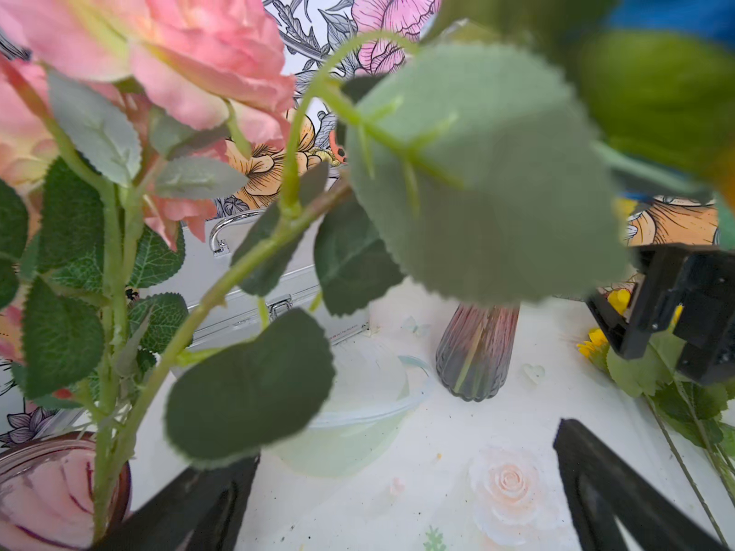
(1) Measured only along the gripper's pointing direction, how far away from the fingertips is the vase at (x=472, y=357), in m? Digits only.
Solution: 0.234
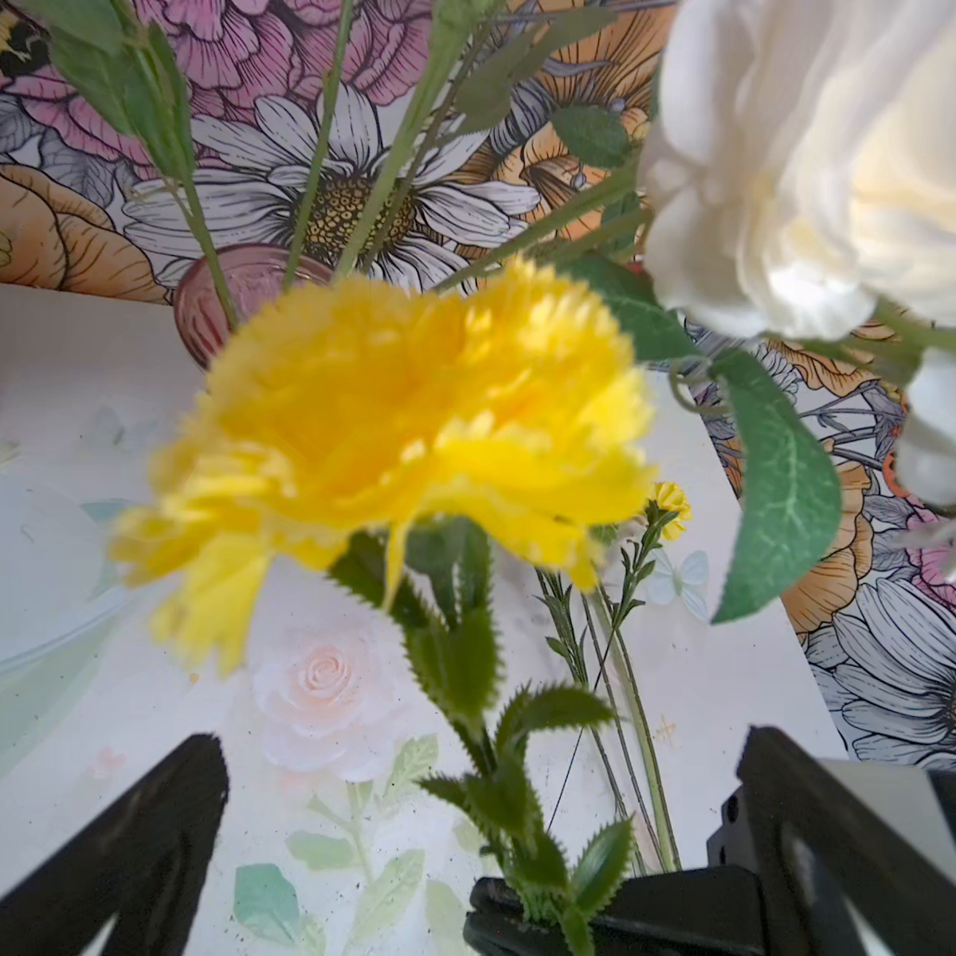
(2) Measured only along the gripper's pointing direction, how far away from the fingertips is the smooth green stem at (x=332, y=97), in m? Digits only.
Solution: 0.372
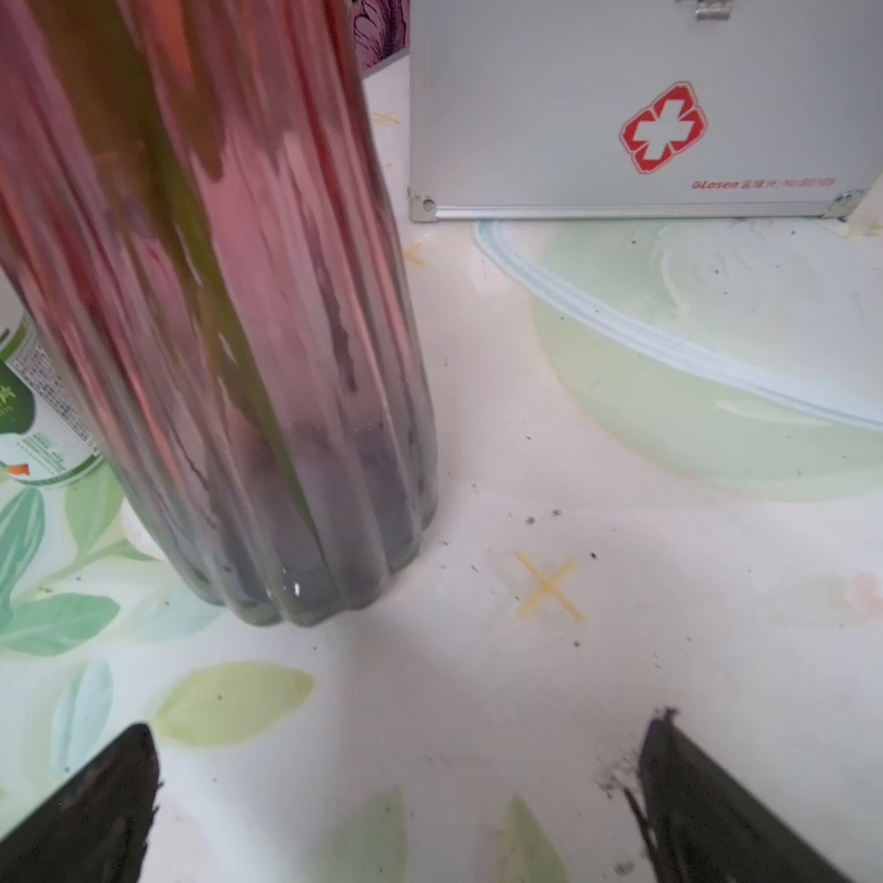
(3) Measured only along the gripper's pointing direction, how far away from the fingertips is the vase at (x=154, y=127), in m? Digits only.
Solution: 0.031
